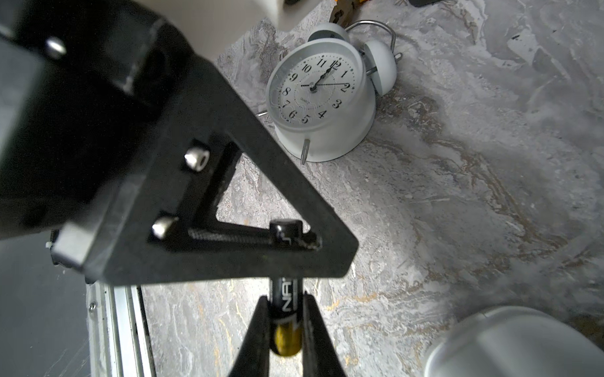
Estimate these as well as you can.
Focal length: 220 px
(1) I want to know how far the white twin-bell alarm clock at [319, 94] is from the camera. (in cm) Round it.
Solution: The depth is 22cm.
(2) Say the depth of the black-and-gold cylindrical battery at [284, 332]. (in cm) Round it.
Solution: Roughly 8cm from the viewpoint.
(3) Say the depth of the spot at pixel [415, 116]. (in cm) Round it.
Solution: The camera is 23cm from the spot at pixel [415, 116].
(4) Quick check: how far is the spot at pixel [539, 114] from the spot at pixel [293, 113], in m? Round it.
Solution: Around 0.21m, point to point.
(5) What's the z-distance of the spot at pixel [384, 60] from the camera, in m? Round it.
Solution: Looks like 0.20m.
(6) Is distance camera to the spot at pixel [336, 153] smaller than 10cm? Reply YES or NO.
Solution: NO.
